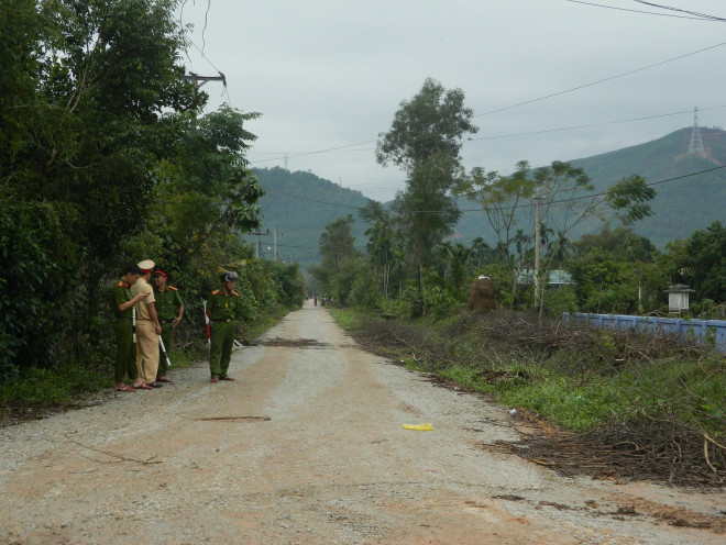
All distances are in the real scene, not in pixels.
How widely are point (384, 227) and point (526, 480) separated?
4209 centimetres

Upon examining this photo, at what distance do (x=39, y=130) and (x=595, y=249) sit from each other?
142ft

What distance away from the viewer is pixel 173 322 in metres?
12.0

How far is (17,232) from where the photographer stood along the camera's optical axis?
841 cm

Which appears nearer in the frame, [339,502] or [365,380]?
[339,502]

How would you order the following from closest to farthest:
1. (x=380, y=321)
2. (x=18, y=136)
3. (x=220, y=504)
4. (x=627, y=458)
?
(x=220, y=504) < (x=627, y=458) < (x=18, y=136) < (x=380, y=321)

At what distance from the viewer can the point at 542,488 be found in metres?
5.20

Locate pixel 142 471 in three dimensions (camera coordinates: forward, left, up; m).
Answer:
(5.25, 1.75, -1.58)

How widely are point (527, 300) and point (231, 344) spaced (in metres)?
18.9

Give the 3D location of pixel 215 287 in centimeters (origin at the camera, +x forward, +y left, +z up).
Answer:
(1900, 425, -43)

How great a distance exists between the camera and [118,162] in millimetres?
10594

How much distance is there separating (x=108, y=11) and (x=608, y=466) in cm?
1037

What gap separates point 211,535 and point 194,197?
451 inches

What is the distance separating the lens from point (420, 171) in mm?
41219

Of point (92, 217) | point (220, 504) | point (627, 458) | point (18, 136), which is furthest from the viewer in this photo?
point (92, 217)

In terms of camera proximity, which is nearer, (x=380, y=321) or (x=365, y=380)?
(x=365, y=380)

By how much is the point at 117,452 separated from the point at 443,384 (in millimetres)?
7476

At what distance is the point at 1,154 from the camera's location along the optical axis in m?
9.43

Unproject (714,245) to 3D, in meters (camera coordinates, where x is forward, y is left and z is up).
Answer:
(33.88, -17.99, 1.38)

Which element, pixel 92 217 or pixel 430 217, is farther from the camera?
pixel 430 217

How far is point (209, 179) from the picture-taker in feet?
54.1

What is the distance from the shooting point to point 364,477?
5.27m

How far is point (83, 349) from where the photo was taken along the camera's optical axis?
38.1 ft
